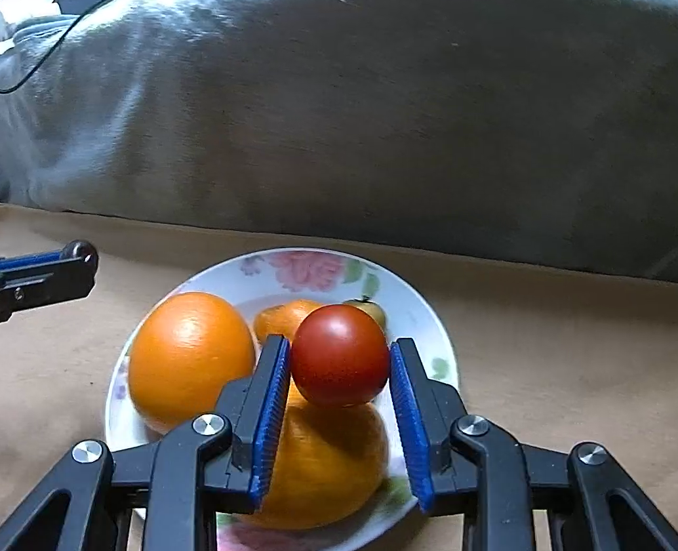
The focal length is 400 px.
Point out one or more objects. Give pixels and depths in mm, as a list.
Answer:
- grey blanket (397,94): 181 mm

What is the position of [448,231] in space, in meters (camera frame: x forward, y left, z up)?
(0.233, -0.065, 0.025)

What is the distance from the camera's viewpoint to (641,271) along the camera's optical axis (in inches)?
8.03

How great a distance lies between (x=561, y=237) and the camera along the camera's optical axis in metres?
0.209

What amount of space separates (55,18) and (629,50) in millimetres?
400

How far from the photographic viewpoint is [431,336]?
19.3 centimetres

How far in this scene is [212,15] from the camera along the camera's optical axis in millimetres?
174

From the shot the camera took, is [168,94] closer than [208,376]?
No

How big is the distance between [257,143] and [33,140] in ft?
0.816

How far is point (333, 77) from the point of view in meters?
0.183

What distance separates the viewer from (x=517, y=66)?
6.00 inches

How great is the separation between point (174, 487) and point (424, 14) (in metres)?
0.190

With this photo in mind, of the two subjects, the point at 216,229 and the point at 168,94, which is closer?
the point at 168,94

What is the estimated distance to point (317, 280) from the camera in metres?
0.238

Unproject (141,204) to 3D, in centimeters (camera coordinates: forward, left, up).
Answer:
(28.2, 15.2, 5.3)

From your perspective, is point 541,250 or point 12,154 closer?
point 541,250

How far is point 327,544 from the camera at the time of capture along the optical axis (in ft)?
0.433

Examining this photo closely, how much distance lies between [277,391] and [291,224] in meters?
0.174
